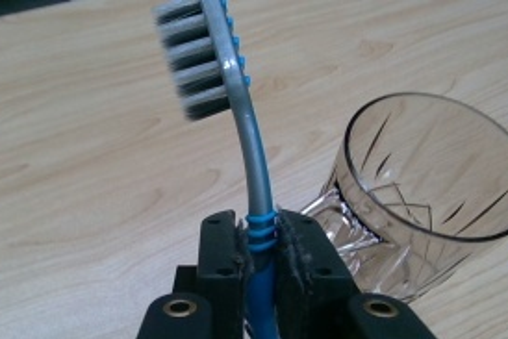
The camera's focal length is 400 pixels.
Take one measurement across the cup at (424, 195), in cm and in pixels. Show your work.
Real span ≈ 7.6 cm
Endpoints: (360, 109), (469, 256)
Span in the image = √((469 − 360)² + (256 − 109)²) = 183 px
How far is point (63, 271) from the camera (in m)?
0.235
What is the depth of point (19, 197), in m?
0.260
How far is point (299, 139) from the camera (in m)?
0.300
